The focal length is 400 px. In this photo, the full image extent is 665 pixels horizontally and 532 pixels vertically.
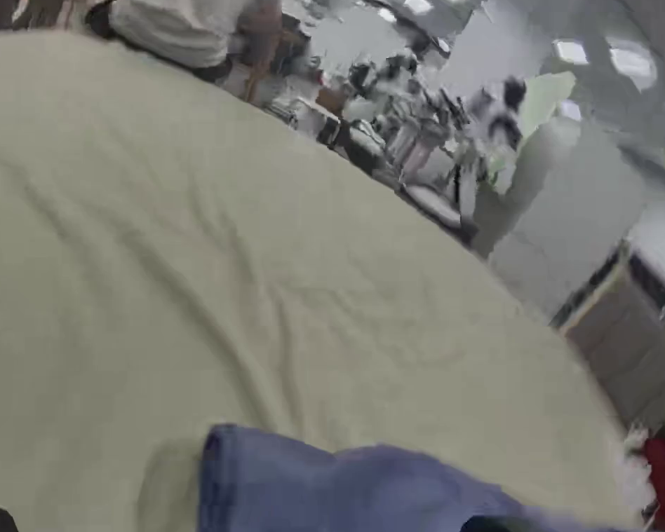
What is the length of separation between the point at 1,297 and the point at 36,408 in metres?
0.07

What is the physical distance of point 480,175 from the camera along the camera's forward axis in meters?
3.22

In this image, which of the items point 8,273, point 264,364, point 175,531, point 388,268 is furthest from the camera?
point 388,268

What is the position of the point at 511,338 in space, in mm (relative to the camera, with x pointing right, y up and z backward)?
(362, -130, -755)

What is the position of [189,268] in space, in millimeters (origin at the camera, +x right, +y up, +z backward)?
(-108, 0, -289)

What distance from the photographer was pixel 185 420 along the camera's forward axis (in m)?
0.18

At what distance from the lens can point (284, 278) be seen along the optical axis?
36.8 cm

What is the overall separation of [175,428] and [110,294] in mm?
98

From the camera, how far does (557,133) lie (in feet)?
10.81

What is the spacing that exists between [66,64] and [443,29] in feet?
25.86

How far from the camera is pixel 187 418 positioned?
18.4 cm

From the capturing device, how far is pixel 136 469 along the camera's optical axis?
0.15 m

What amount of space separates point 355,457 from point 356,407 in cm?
6.4

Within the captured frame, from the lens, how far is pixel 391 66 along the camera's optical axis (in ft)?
11.68

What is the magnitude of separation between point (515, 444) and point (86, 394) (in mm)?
454

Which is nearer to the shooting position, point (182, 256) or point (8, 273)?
point (8, 273)

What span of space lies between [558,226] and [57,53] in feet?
11.96

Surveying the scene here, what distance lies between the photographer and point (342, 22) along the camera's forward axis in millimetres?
6846

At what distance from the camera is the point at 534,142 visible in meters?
3.62

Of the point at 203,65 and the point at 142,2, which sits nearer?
the point at 142,2

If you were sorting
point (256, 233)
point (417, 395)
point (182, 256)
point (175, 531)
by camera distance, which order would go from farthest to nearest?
point (256, 233) > point (417, 395) > point (182, 256) > point (175, 531)

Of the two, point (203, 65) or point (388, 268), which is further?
point (203, 65)

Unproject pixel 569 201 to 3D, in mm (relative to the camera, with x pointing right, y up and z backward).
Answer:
(2075, 610, -3155)
